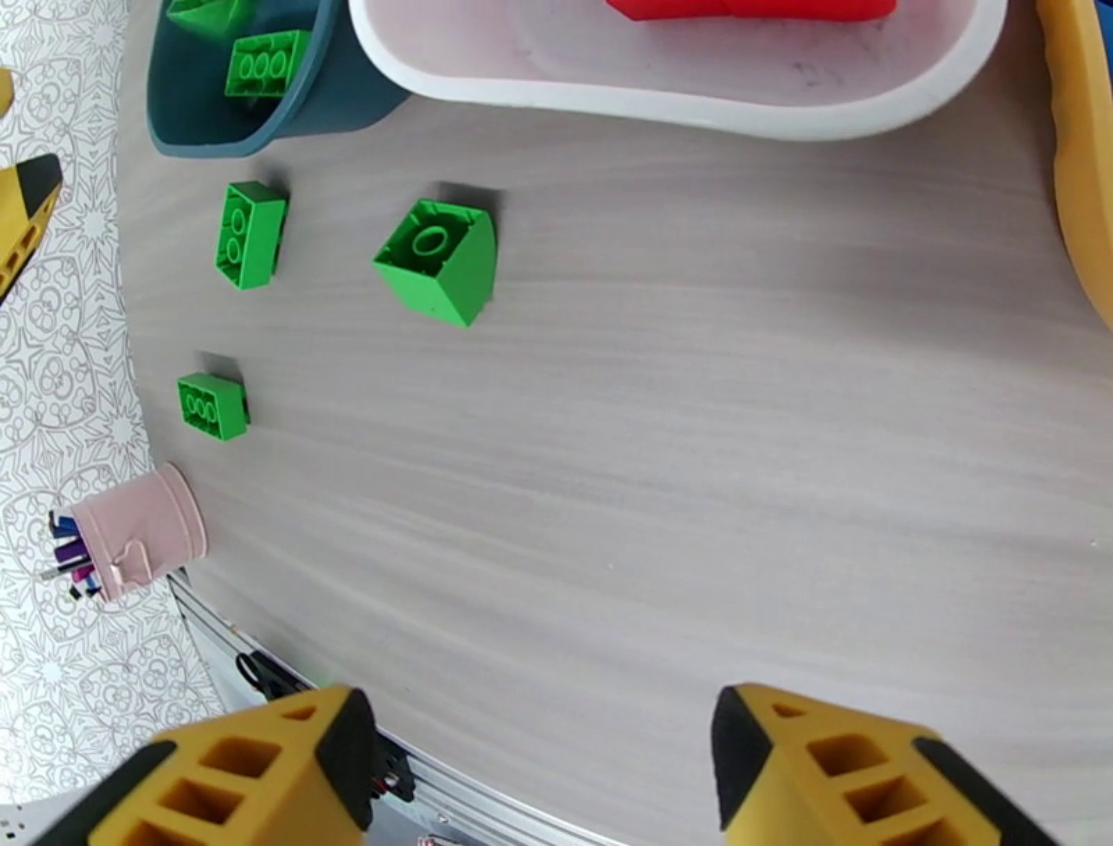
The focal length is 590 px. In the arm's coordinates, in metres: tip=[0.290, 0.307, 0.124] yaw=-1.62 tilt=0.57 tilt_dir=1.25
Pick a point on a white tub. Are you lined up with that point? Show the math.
White tub: pixel (793, 81)
Spot straight below the gripper: (744, 484)
Offset right in the image ≈ 0.012 m
Offset up in the image ≈ 0.124 m
Image right, in the arm's axes = (cos(yaw), sin(yaw)) = (cos(-1.62), sin(-1.62)) = (-0.049, -0.999)
Image up, in the arm's axes = (-sin(yaw), cos(yaw)) = (0.999, -0.049)
Move = offset right × image right + offset up × image up = 0.012 × (-0.049, -0.999) + 0.124 × (0.999, -0.049) = (0.123, -0.018) m
New position = tip + move = (0.290, 0.307) + (0.123, -0.018) = (0.413, 0.289) m
Distance to move = √(0.123² + (-0.018)²) = 0.124 m
Lined up (within 0.02 m)? 0.124 ≥ 0.02, so no
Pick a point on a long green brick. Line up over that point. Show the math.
Long green brick: pixel (214, 404)
Spot straight below the gripper: (744, 484)
Offset right in the image ≈ -0.297 m
Offset up in the image ≈ -0.010 m (measured in the arm's xy plane; from this camera angle, the point appears above the landing spot)
Image right, in the arm's axes = (cos(yaw), sin(yaw)) = (cos(-1.62), sin(-1.62)) = (-0.049, -0.999)
Image up, in the arm's axes = (-sin(yaw), cos(yaw)) = (0.999, -0.049)
Move = offset right × image right + offset up × image up = -0.297 × (-0.049, -0.999) + (-0.010) × (0.999, -0.049) = (0.005, 0.297) m
New position = tip + move = (0.290, 0.307) + (0.005, 0.297) = (0.295, 0.604) m
Distance to move = √(0.005² + 0.297²) = 0.297 m
Lined up to begin with (within 0.02 m)? 0.297 ≥ 0.02, so no
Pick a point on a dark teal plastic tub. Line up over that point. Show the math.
Dark teal plastic tub: pixel (338, 92)
Spot straight below the gripper: (744, 484)
Offset right in the image ≈ -0.122 m
Offset up in the image ≈ 0.129 m
Image right, in the arm's axes = (cos(yaw), sin(yaw)) = (cos(-1.62), sin(-1.62)) = (-0.049, -0.999)
Image up, in the arm's axes = (-sin(yaw), cos(yaw)) = (0.999, -0.049)
Move = offset right × image right + offset up × image up = -0.122 × (-0.049, -0.999) + 0.129 × (0.999, -0.049) = (0.135, 0.116) m
New position = tip + move = (0.290, 0.307) + (0.135, 0.116) = (0.425, 0.423) m
Distance to move = √(0.135² + 0.116²) = 0.178 m
Lined up to begin with (within 0.02 m)? 0.178 ≥ 0.02, so no
